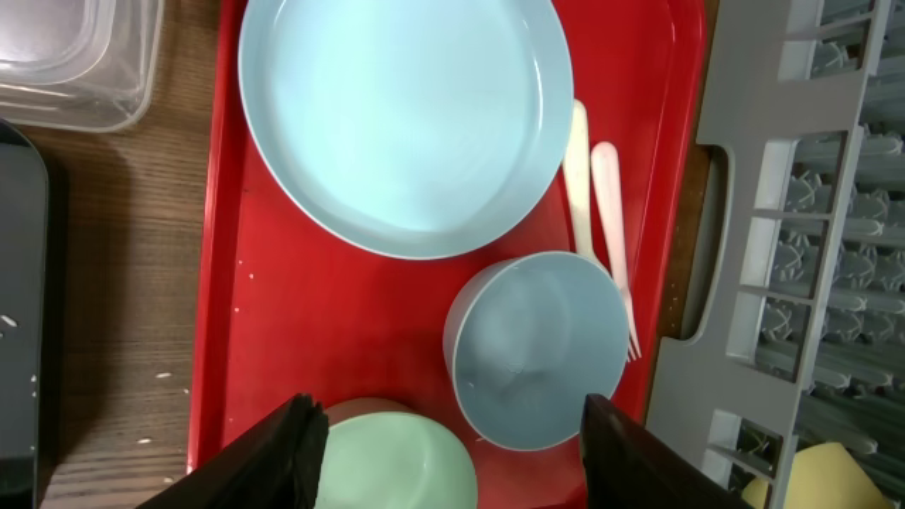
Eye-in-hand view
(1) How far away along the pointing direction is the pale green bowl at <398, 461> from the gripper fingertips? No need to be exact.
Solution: Approx. 128 mm.
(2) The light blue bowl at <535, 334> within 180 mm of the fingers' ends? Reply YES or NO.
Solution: NO.
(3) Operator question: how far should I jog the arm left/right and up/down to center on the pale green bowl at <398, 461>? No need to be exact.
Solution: Left: 34 mm, then down: 167 mm.
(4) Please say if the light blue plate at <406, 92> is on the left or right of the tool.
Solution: Left.
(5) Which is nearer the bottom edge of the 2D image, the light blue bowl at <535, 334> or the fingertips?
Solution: The fingertips.
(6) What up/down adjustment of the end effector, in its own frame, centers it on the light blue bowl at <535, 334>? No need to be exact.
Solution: Down: 112 mm.
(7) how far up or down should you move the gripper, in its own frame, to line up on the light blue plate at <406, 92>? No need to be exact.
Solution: Up: 41 mm.
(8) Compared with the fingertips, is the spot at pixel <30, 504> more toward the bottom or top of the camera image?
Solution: Bottom.
